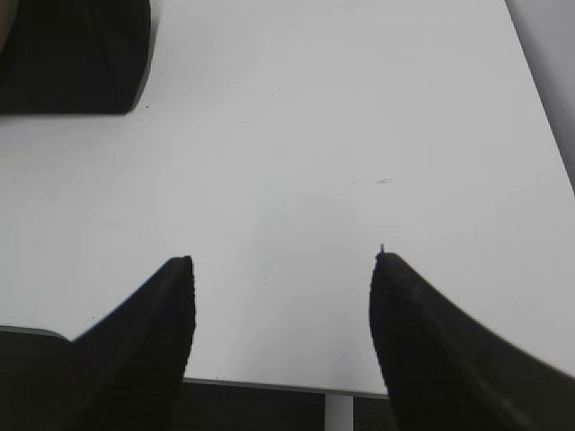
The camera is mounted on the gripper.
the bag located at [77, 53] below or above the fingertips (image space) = above
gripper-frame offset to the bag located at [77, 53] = 0.165 m left, then 0.031 m up, then 0.287 m forward
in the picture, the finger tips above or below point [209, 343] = above
